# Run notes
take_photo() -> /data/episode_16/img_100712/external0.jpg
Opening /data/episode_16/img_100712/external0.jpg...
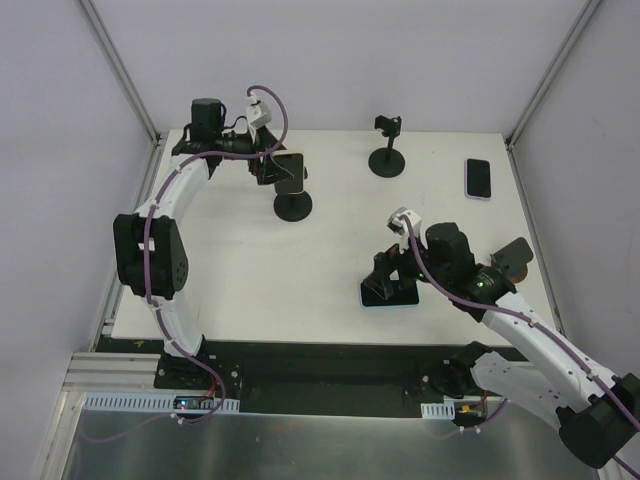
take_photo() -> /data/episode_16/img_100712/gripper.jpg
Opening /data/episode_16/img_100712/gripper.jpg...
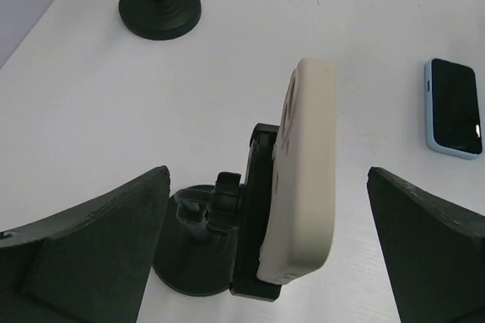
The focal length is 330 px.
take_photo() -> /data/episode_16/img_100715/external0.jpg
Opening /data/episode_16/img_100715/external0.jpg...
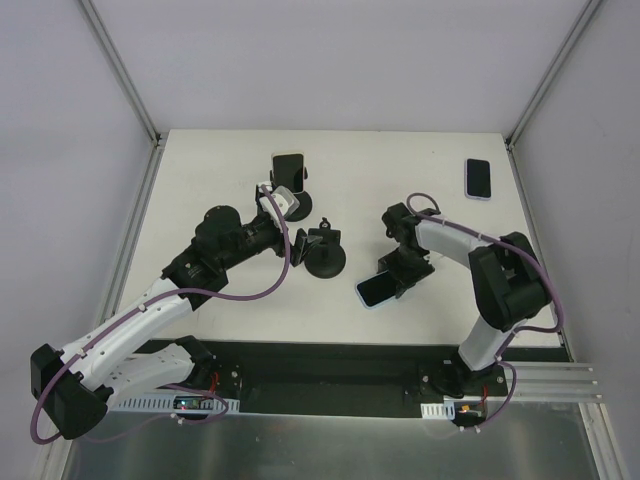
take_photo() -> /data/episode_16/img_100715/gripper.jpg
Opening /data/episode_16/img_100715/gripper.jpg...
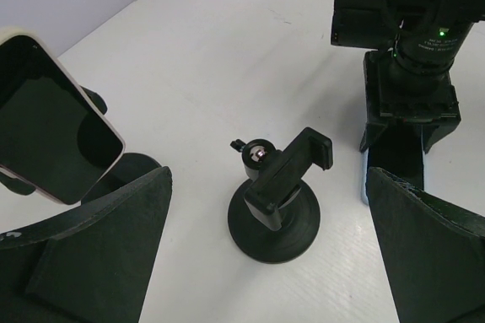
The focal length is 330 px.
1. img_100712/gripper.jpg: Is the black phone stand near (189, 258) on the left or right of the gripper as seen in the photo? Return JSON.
{"answer": "left"}
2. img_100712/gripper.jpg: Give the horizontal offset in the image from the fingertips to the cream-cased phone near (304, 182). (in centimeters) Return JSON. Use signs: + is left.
{"left_cm": -1.2}
